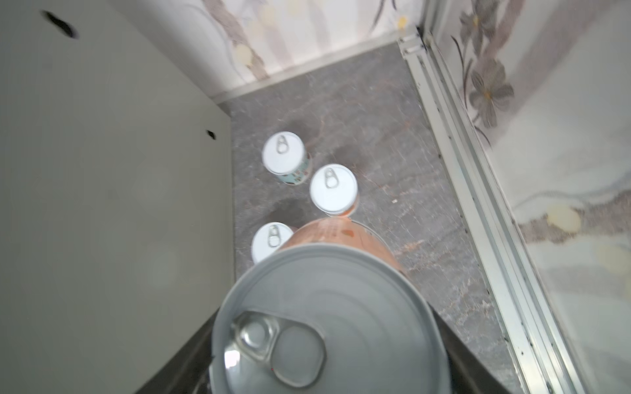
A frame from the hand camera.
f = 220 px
How wide is the can at column 288, row 162 from the gripper's point of view, in centimeters? Number only.
=> 7.4
Depth reading at the can at column 288, row 162, in centimeters? Number only.
=> 38.2
